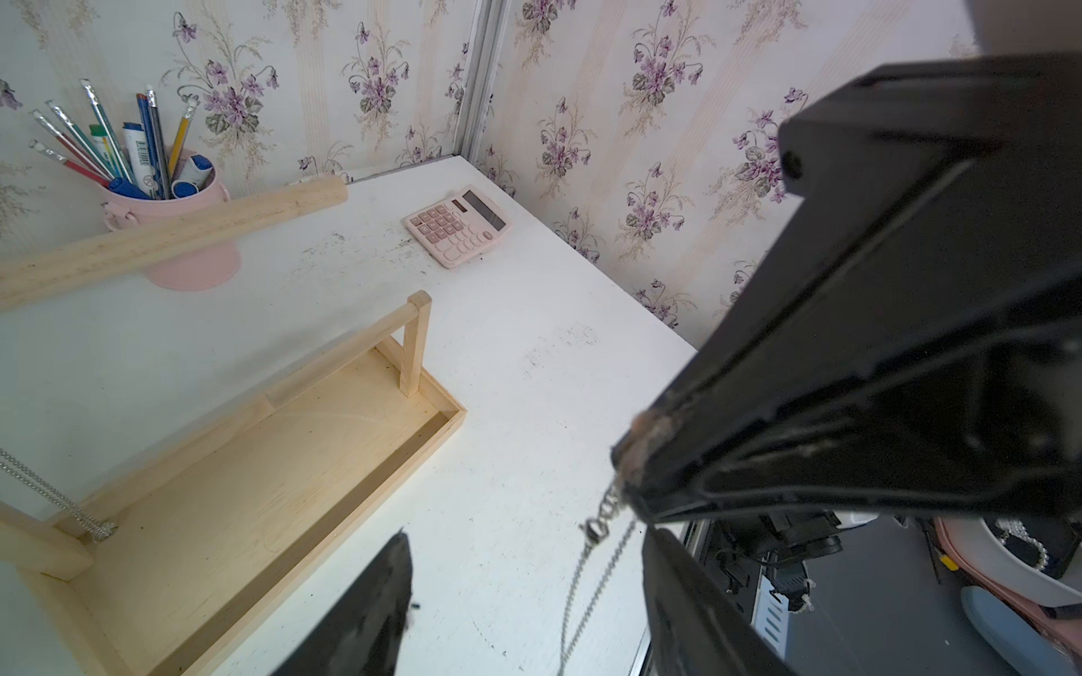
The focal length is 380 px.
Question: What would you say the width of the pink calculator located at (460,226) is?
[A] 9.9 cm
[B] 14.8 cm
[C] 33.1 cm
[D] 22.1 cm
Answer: B

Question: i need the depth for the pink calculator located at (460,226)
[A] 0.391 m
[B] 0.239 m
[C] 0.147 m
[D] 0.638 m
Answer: D

